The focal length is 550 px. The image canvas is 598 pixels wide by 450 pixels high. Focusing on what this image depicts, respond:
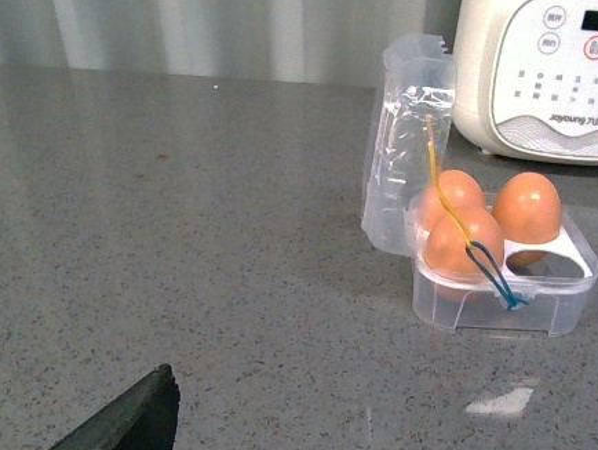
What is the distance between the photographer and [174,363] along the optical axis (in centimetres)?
27.4

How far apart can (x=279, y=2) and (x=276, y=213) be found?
1.339 ft

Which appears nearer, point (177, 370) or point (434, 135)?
point (434, 135)

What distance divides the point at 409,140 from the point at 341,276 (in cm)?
12.5

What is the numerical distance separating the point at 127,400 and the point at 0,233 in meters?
0.351

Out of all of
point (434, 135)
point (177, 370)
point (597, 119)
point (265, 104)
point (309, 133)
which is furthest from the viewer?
point (265, 104)

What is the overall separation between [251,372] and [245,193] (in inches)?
8.20

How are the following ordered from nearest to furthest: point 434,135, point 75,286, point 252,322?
point 434,135 → point 252,322 → point 75,286

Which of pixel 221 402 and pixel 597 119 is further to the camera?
pixel 597 119

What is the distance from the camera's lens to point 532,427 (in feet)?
0.764

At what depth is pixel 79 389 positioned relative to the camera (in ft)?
0.850

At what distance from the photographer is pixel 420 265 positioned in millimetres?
291

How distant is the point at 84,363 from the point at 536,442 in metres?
0.216

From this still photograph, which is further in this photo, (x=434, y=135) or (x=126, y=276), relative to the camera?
(x=126, y=276)

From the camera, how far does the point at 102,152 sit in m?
0.527

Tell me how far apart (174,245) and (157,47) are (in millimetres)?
480

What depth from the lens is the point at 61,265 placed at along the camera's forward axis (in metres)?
0.356

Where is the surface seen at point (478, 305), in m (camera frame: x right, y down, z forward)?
(0.095, 0.043, 0.282)

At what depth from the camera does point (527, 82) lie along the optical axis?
17.78 inches

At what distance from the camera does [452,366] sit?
0.269 m

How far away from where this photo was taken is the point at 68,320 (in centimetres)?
30.6

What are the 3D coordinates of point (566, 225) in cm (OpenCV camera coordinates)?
(16.6, 0.0, 32.8)

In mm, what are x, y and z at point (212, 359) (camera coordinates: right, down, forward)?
(-43, 67, 276)
